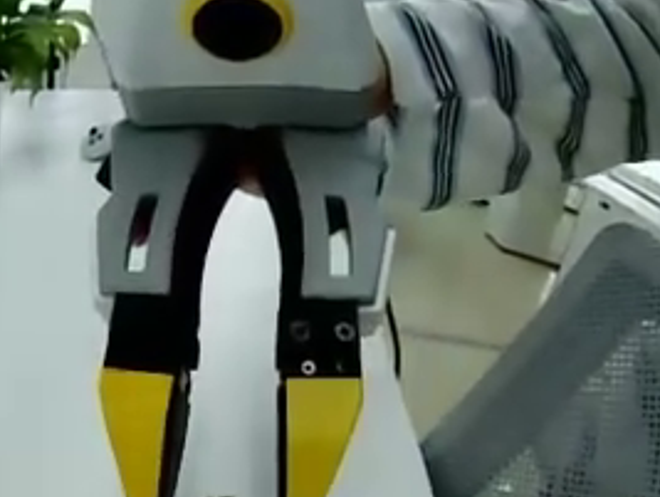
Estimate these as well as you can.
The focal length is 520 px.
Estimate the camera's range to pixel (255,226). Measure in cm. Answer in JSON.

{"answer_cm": 55.1}

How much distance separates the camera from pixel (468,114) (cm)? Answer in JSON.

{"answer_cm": 25.1}

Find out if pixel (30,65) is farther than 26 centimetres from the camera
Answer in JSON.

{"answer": true}

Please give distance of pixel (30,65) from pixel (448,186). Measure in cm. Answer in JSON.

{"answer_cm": 64.2}

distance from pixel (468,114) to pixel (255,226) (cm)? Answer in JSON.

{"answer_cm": 33.6}

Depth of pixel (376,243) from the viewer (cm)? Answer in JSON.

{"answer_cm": 15.3}

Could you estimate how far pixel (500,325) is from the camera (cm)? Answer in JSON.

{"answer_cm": 250.8}

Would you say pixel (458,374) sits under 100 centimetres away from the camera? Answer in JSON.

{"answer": false}

